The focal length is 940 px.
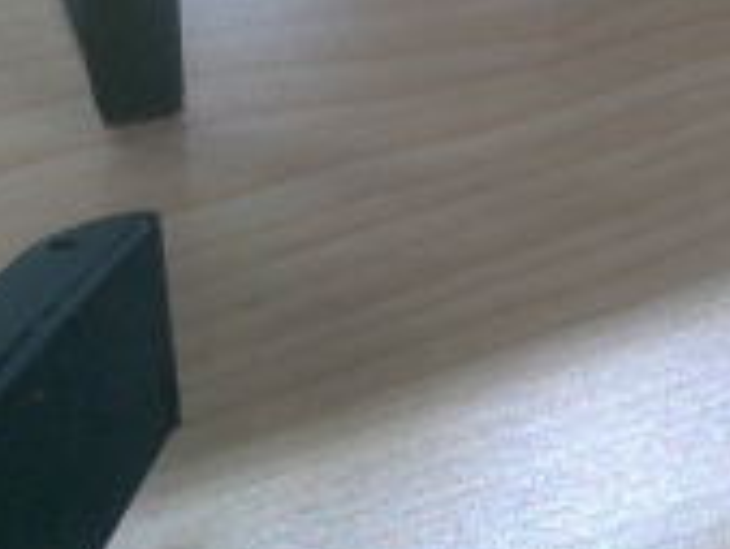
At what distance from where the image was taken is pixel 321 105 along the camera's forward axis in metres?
0.176

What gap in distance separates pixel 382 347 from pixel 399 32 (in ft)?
0.256

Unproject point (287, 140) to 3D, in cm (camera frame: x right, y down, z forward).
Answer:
(-1.3, -2.4, 17.0)

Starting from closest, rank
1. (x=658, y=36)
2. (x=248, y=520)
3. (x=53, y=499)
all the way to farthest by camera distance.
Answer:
(x=53, y=499)
(x=248, y=520)
(x=658, y=36)

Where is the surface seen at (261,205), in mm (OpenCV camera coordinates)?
(-17, -12, 160)

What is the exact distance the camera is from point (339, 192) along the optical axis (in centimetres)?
16.3

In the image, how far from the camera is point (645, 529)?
0.420 feet

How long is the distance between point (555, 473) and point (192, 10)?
0.118 metres

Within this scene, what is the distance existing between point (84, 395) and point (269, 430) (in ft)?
0.190

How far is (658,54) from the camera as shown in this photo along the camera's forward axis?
0.641ft

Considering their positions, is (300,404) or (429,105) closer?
(300,404)

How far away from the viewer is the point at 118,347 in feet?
0.273

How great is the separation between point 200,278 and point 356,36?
68 mm

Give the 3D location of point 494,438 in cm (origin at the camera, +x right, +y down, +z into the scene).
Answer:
(1.9, 2.3, 13.5)

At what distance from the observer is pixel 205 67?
0.181 metres

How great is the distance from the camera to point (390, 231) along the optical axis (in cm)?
15.8

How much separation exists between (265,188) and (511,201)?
0.043m

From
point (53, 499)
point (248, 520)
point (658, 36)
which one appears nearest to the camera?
point (53, 499)

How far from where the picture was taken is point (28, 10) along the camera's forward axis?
186mm

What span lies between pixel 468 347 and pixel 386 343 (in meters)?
0.013

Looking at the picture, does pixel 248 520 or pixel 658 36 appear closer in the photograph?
pixel 248 520

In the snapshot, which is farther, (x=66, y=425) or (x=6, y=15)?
(x=6, y=15)

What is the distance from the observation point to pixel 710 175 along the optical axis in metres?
0.172
